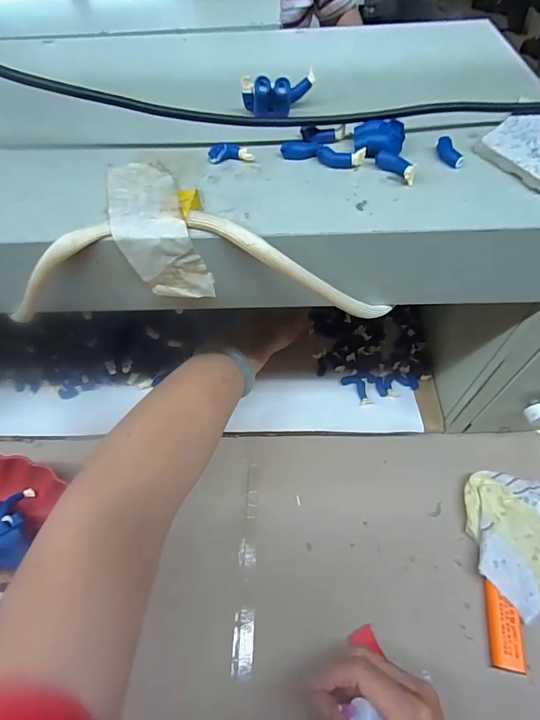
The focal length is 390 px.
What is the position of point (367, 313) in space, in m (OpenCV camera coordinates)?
(0.061, -0.029, 0.245)

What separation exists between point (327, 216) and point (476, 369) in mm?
232

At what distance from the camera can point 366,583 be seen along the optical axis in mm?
360

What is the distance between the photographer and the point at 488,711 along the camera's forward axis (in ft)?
1.007

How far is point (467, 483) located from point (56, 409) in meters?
0.455

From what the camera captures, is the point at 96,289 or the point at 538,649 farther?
the point at 538,649

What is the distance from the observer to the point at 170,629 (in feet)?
1.048

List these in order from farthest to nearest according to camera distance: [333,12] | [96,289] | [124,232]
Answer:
[333,12]
[96,289]
[124,232]

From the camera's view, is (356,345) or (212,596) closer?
(212,596)

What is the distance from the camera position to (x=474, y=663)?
0.324 metres

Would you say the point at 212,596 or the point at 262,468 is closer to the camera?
the point at 212,596

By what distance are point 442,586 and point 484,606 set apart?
35 millimetres

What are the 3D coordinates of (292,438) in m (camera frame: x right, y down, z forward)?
(0.024, 0.086, 0.429)

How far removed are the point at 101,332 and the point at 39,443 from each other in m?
0.144

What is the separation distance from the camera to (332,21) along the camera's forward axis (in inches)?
35.07

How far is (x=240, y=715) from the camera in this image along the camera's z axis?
0.307 metres

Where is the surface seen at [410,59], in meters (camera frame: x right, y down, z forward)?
(0.115, -0.246, 0.320)

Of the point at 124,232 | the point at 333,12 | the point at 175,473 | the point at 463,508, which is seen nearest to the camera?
the point at 124,232

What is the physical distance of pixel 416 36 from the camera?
34.1 centimetres

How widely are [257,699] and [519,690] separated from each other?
21.1 cm

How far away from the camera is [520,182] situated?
0.224m

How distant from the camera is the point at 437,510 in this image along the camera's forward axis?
0.390 metres

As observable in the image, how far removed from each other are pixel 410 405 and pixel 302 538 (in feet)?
0.597
